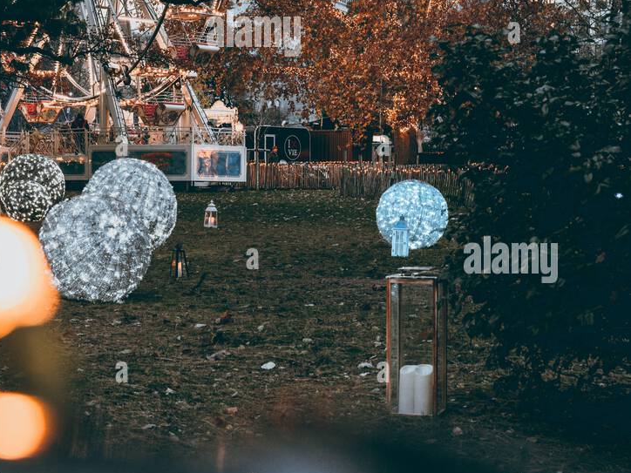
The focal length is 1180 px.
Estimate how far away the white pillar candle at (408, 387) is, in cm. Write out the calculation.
Endpoints: (408, 364), (405, 415)
True size: about 33.4 cm
Apparent size = sqrt((408 - 405)^2 + (415 - 364)^2) = 51 px
Distance from the camera = focal length * true size / apparent size = 1180 * 33.4 / 51 = 772.8 cm
